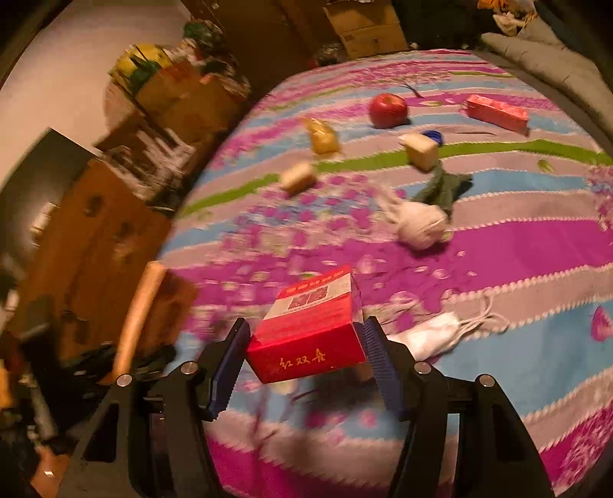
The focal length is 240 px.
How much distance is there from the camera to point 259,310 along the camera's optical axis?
244mm

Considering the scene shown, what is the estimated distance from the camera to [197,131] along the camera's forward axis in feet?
3.908

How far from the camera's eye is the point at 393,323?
0.182 meters

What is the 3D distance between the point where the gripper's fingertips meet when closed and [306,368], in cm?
3.3

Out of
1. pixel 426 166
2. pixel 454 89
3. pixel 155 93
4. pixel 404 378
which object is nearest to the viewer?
pixel 404 378

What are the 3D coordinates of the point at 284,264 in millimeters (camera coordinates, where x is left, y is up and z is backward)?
(25, -4, -269)

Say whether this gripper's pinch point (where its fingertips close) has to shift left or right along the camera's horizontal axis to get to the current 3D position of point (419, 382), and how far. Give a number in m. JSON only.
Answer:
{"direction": "right", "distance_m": 0.036}

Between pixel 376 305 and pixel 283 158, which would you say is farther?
pixel 283 158

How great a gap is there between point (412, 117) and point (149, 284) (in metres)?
0.490

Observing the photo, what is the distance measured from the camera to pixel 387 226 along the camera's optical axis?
24.7 cm

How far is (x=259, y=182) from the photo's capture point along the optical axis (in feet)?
1.316

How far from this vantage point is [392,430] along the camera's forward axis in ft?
0.427

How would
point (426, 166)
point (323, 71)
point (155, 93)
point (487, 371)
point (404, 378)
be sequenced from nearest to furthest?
point (404, 378) → point (487, 371) → point (426, 166) → point (323, 71) → point (155, 93)

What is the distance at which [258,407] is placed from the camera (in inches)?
7.15

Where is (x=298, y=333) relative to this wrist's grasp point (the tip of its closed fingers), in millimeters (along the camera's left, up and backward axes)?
(5, 5, 30)

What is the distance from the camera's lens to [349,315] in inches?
3.91

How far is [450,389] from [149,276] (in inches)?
8.51

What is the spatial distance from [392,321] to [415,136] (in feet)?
0.808

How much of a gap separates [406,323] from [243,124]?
2.499 ft

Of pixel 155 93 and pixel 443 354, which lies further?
pixel 155 93

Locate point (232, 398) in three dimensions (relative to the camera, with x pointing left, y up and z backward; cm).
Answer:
(7.3, -13.6, -19.6)

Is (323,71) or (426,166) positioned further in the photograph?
(323,71)

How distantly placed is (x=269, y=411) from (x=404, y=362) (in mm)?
155

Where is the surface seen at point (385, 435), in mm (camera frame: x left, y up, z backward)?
(-58, -127, -130)

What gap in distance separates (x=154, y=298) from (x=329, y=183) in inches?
10.52

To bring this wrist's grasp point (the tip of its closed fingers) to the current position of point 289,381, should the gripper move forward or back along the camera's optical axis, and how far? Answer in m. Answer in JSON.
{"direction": "forward", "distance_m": 0.058}

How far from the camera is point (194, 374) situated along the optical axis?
0.069m
